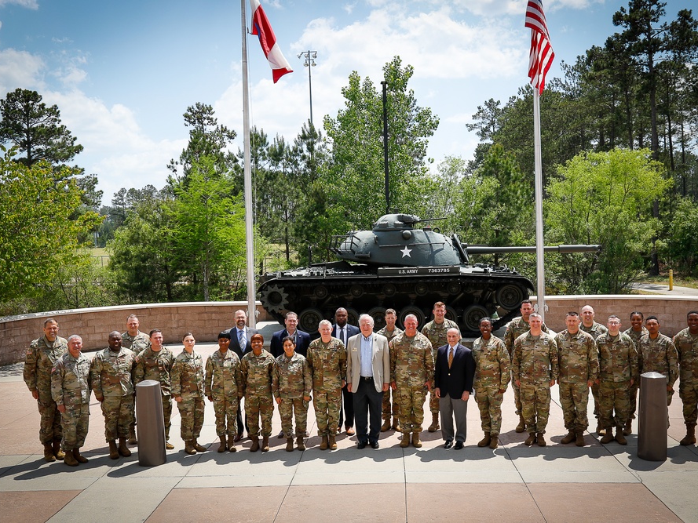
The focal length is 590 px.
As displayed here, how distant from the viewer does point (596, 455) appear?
6.89 meters

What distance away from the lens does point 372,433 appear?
7357 millimetres

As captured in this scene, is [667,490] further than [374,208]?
No

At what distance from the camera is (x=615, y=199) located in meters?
30.2

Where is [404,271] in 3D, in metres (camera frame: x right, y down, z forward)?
(1.34, 0.24, 14.20)

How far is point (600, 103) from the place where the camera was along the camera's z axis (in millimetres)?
40991

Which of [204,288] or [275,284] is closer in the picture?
[275,284]

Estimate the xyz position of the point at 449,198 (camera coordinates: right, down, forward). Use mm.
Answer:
(5459, -3410, 32096)

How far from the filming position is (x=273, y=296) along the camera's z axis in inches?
566

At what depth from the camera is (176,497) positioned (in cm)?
605

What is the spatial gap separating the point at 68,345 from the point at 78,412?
0.80 metres

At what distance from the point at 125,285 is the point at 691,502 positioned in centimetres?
2770

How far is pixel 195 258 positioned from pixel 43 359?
21595 millimetres

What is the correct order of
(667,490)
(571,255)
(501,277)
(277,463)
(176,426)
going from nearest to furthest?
(667,490)
(277,463)
(176,426)
(501,277)
(571,255)

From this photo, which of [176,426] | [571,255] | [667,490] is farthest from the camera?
[571,255]

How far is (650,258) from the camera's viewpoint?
36.5 meters

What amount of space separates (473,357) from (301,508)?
2857 mm

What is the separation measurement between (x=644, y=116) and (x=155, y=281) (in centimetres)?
3448

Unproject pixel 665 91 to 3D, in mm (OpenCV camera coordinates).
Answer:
(21554, -11604, 40101)

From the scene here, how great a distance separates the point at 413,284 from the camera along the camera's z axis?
48.2 feet

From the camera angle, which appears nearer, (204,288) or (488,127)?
(204,288)

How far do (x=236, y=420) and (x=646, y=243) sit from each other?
27822 millimetres

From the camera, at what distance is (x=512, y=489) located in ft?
19.7
